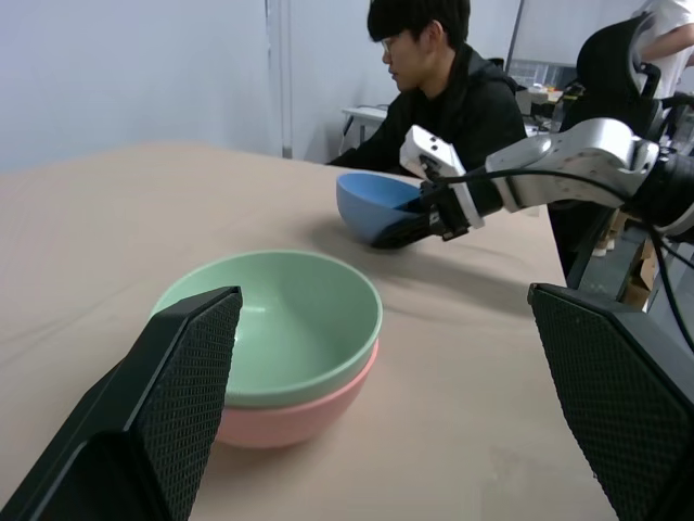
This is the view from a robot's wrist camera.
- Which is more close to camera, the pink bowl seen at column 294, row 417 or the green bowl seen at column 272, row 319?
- The pink bowl.
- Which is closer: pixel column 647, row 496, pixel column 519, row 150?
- Pixel column 647, row 496.
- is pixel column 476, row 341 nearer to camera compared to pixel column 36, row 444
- No.
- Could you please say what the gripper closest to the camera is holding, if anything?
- It isn't holding anything; its jaws are open.
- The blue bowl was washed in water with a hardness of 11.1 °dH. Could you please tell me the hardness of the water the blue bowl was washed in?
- The water had a hardness of 11.1 °dH.
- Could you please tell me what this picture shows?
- A wrist camera view shows open gripper jaws near a green bowl stacked in a pink one, while another robot arm holds a blue bowl on the same table.
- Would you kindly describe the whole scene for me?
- A green bowl sits inside a pink bowl on a light beige tabletop, between the open black jaws of the gripper nearest the camera. Farther back, a second robot arm with a white and black body is gripping a blue bowl. Behind the table, a person with dark hair, glasses and a black jacket is looking to the left, and part of another person in a white top is visible at the upper right.
